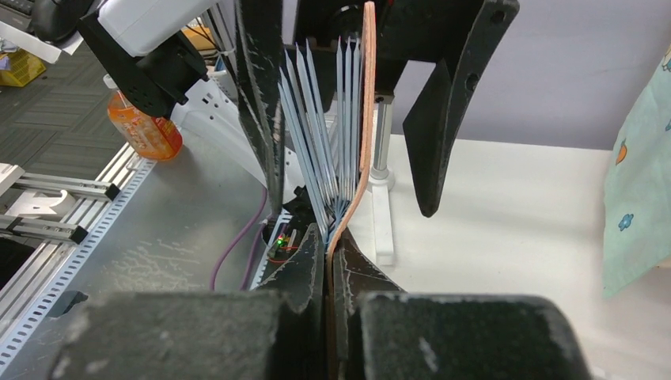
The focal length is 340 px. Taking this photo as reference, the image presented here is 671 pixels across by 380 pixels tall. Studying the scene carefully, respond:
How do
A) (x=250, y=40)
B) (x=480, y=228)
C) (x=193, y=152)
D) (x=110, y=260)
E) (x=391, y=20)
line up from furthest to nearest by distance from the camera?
(x=193, y=152) → (x=110, y=260) → (x=480, y=228) → (x=391, y=20) → (x=250, y=40)

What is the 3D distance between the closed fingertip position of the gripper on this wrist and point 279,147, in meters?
0.053

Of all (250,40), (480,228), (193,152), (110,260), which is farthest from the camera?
(193,152)

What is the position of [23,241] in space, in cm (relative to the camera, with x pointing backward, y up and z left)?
(-68.5, -10.1, 62.7)

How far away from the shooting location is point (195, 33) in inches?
29.80

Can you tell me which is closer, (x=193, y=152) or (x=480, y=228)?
(x=480, y=228)

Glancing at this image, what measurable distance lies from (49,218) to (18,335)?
25.1 cm

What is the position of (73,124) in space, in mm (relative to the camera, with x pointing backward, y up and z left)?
(-2304, 452, 1767)

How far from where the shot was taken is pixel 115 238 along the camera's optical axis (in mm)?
660

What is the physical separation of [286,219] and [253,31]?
49.7cm

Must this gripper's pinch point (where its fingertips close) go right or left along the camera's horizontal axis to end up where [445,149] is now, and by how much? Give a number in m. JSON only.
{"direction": "right", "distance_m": 0.066}

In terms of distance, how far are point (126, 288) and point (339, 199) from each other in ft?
2.036

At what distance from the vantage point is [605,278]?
43.8cm

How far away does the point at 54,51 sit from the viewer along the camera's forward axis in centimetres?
43.2

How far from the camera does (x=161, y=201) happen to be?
70.5 cm

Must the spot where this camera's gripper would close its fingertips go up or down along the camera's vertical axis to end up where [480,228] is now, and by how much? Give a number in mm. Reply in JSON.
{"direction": "down", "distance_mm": 47}

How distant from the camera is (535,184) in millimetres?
621

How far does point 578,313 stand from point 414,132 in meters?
0.441

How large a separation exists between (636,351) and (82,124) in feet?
9.414

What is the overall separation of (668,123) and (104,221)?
3.024 ft

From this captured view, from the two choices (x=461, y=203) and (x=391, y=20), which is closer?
(x=391, y=20)

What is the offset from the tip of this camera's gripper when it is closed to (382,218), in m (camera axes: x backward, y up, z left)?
(-0.446, -0.031, -0.086)

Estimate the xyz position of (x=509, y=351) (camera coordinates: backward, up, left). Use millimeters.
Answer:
(-31, -15, -16)

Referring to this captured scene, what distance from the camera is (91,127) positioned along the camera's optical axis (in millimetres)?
2261

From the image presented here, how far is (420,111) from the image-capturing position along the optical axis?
22.0 cm

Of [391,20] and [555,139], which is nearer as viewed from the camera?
[391,20]

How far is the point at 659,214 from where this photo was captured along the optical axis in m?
0.376
